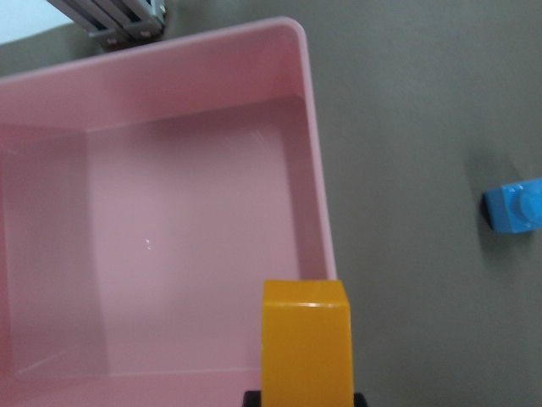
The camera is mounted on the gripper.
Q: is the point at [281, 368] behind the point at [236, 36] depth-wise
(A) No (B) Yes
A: A
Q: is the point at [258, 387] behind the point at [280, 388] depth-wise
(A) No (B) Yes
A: B
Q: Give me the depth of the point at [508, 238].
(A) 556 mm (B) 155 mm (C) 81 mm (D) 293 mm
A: D
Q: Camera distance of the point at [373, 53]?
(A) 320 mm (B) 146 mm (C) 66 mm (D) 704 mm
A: A
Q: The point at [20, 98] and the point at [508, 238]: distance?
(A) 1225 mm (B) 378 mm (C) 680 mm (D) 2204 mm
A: B
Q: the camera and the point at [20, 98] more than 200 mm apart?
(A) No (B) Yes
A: B
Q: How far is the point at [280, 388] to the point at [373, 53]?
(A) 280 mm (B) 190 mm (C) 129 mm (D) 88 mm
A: A
